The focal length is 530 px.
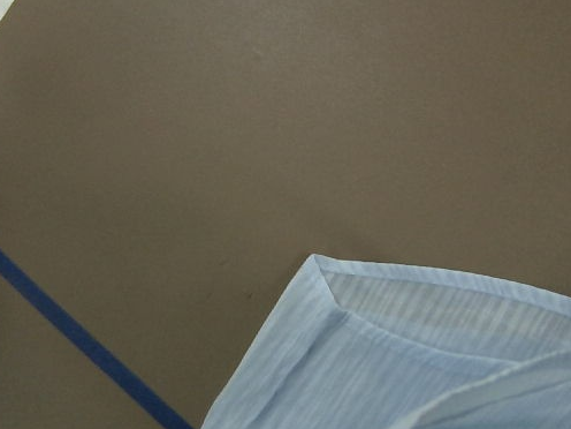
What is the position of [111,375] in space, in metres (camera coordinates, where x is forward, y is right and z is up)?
(0.279, -0.090, -0.083)

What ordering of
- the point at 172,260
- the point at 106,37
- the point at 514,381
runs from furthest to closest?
the point at 106,37 > the point at 172,260 > the point at 514,381

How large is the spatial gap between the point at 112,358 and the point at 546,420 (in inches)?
8.26

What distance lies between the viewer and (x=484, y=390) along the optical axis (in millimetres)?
231

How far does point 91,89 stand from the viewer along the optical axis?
29.6 cm

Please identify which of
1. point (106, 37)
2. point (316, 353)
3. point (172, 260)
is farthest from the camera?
point (106, 37)

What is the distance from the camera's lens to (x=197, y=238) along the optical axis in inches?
10.83

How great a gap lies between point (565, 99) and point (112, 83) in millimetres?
231

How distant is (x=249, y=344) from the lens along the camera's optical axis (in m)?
0.265

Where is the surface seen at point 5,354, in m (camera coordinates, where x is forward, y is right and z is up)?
(0.293, -0.152, -0.076)

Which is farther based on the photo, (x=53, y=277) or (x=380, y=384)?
(x=53, y=277)

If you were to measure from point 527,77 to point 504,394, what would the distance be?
145 mm

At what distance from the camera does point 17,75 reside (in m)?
0.307

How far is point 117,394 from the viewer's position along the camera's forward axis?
27.7 centimetres

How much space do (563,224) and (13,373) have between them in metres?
0.288

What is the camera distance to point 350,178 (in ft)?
0.852

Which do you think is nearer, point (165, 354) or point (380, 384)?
point (380, 384)

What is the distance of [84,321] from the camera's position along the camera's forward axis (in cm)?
28.5

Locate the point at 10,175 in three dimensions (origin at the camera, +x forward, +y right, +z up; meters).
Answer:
(0.302, -0.154, 0.022)

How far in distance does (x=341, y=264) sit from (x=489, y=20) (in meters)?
0.137

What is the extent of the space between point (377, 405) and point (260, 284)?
3.11 inches

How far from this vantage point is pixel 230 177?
0.274 metres
